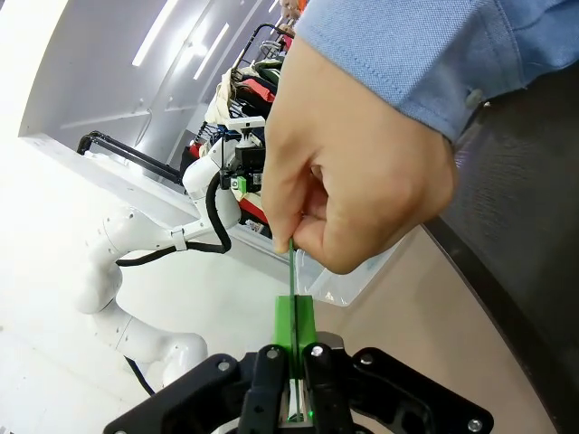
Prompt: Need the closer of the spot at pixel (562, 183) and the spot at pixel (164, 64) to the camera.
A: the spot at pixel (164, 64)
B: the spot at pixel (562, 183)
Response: B

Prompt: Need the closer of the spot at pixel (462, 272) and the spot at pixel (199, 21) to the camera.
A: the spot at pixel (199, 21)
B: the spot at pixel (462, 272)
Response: B

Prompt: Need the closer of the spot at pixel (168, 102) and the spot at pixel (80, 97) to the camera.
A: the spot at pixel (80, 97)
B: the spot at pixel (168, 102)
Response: A

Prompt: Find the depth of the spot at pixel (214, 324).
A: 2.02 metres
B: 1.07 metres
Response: A

